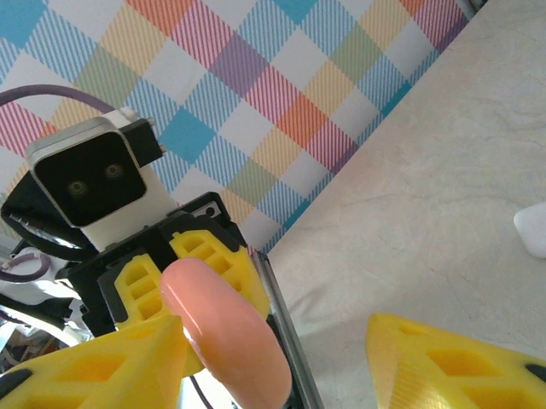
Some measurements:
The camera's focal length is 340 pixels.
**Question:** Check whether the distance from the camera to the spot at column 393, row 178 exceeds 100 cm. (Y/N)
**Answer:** N

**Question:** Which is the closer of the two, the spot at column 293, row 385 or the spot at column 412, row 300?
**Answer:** spot at column 412, row 300

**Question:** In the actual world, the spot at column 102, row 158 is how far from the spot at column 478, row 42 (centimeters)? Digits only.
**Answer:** 69.3

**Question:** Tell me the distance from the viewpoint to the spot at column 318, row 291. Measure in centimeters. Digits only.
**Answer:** 57.4

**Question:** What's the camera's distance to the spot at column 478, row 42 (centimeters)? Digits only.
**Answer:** 60.1

